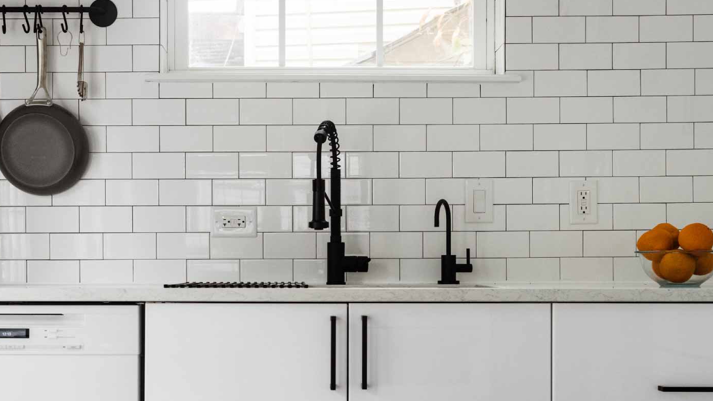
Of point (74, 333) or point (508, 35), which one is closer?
point (74, 333)

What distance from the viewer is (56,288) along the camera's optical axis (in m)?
1.61

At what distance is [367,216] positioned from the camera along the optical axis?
2.17 metres

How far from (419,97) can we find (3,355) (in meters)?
1.51

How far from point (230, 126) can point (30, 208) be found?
0.77 meters

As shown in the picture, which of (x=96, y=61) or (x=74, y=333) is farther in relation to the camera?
(x=96, y=61)

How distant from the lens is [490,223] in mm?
2161

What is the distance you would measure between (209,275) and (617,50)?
1.67m

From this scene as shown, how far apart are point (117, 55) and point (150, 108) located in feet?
0.74

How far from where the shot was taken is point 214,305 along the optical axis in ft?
5.28

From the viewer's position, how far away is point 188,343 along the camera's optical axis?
1.60 m

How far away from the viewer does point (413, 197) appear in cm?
217

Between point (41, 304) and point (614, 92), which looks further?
point (614, 92)

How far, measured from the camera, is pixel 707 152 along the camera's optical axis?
84.8 inches

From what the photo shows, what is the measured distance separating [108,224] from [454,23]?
4.86 ft

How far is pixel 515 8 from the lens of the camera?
2.17m

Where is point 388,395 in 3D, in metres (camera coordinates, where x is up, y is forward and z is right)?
(-0.52, 1.61, 0.08)

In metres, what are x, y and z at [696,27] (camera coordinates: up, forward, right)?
(0.62, 2.16, 1.22)

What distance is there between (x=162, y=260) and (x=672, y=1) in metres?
2.05

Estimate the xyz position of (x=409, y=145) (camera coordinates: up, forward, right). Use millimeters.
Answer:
(197, 2172, 190)

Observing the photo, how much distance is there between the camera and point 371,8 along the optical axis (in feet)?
7.60
